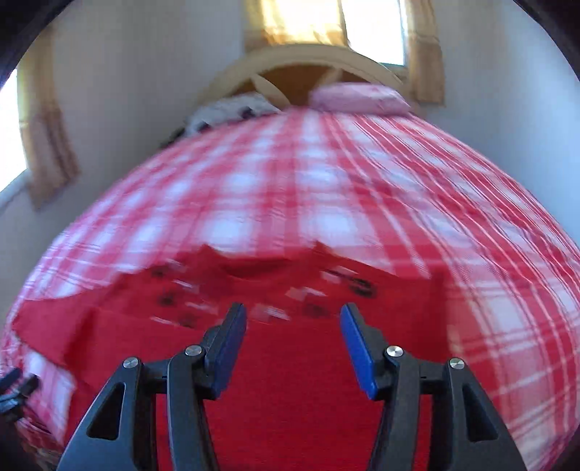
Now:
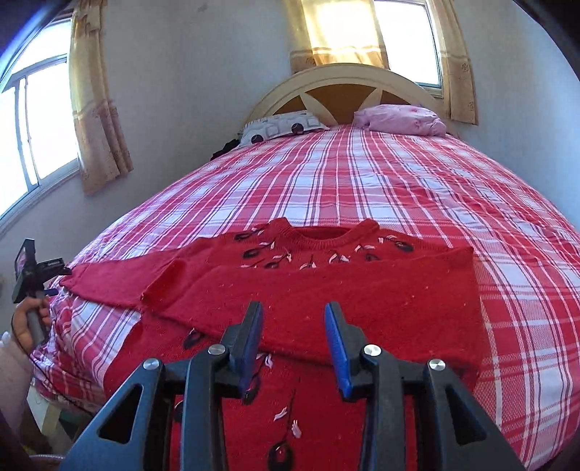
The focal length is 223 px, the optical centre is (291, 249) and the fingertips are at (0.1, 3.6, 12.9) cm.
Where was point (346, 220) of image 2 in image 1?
[291, 240]
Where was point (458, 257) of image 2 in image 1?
[438, 301]
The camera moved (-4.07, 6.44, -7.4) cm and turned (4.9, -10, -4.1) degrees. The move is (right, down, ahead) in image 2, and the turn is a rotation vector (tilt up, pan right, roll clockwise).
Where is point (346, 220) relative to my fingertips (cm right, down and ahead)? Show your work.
Same point in image 1: (291, 240)
Lens distortion: small
Corrected for the turn = (291, 240) rotated by (-4.9, 10, 4.1) degrees = (330, 261)
Parallax in y = 261 − 220 = 41 px
Pixels from centre = 261 − 249 = 12 px
Depth = (focal length × move down − pixels from centre × move ahead) / parallax = (223 × 6.44 − 12 × (-7.4)) / 41 = (1436.12 − (-88.8)) / 41 = 1524.92 / 41 = 37.2 cm
Right of the camera = (x − centre x) × depth / focal length = (346 − 291) × 37.2 / 223 = 9.2 cm
Down from the camera = (y − centre y) × depth / focal length = (220 − 249) × 37.2 / 223 = -4.8 cm
Offset = (right, down, depth) − fingertips = (9.2, -4.8, 37.2) − (0.1, 3.6, 12.9) = (9.1, -8.4, 24.3) cm
Between the fingers? no
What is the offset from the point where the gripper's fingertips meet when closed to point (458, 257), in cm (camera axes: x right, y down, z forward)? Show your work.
Same point in image 1: (438, 301)
Lens distortion: too large to triangulate
Depth ≈ 21.0 cm
Right of the camera ≈ 19.6 cm
Down from the camera ≈ 1.0 cm
Offset = (right, down, depth) − fingertips = (19.6, 1.0, 21.0) − (0.1, 3.6, 12.9) = (19.5, -2.6, 8.1) cm
Between the fingers? no
